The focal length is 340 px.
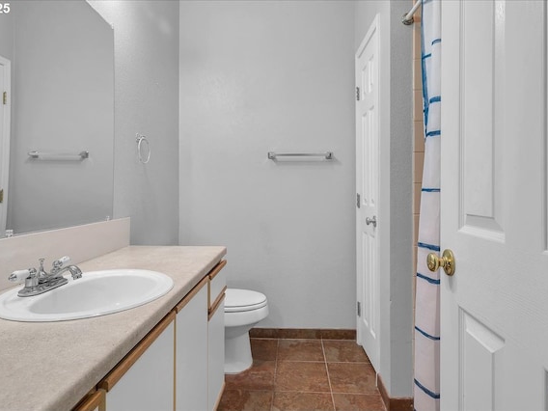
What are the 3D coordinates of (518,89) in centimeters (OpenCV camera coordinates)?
(44, -21, 61)

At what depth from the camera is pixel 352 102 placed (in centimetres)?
255

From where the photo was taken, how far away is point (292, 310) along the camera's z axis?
259 cm

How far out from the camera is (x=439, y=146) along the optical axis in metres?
1.13

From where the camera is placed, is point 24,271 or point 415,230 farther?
point 415,230

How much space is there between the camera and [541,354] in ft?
1.79

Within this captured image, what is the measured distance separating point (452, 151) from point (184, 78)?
7.46 feet

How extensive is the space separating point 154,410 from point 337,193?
1.98 meters

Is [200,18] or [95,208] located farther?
[200,18]

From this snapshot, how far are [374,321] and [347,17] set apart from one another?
216 cm

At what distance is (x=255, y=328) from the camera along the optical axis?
8.55 ft

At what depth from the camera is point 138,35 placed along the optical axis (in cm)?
196

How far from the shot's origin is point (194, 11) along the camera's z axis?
8.58ft

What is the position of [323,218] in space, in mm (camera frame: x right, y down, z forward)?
(376, 99, 2564)

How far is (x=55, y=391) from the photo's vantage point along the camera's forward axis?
50 cm

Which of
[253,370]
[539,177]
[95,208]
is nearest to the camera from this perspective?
[539,177]

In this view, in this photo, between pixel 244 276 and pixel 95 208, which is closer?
pixel 95 208

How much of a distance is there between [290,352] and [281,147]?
1.49 metres

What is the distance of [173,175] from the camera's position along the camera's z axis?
99.3 inches

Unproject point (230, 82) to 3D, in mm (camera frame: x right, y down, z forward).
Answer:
(-338, -947, 2609)

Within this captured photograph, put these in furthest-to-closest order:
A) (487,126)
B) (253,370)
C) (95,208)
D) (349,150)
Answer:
(349,150) → (253,370) → (95,208) → (487,126)

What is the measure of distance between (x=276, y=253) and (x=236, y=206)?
469 mm

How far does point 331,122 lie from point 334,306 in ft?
4.57
